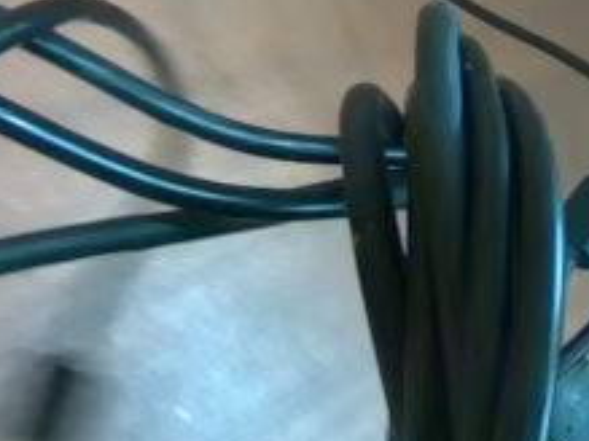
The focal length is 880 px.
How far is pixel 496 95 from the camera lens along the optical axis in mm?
95

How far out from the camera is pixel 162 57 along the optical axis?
36.0 cm

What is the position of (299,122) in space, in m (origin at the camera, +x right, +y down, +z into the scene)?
(0.004, -0.045, 0.402)

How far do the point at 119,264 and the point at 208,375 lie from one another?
50 mm

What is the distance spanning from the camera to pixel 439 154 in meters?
0.091

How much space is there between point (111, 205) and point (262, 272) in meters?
0.066

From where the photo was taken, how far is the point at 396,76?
0.463 metres

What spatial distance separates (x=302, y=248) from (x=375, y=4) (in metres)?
0.169

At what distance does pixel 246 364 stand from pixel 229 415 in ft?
0.067

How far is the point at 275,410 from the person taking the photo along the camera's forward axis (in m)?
0.338

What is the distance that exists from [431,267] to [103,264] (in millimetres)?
238

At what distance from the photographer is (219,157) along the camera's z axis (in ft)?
1.190

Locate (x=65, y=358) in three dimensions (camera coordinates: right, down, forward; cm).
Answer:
(-6.9, 4.3, 29.3)

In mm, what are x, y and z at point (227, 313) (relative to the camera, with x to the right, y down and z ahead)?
(-23, 34, 339)

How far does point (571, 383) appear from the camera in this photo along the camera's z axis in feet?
0.671

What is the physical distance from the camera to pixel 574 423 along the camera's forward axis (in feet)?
0.660

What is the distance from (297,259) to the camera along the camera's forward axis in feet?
1.215
